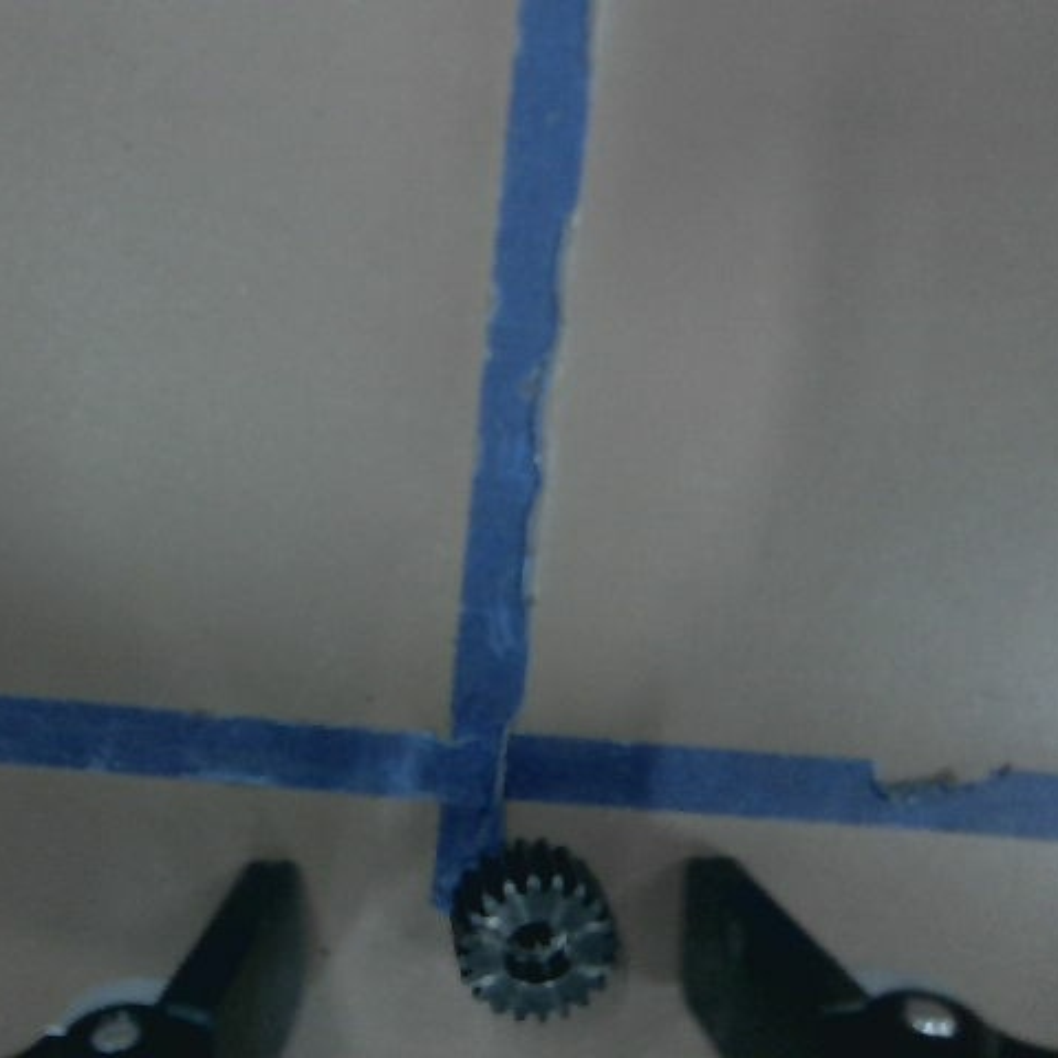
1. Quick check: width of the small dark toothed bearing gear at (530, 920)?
2.1 centimetres
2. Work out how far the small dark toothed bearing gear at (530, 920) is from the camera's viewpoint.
13.8 centimetres
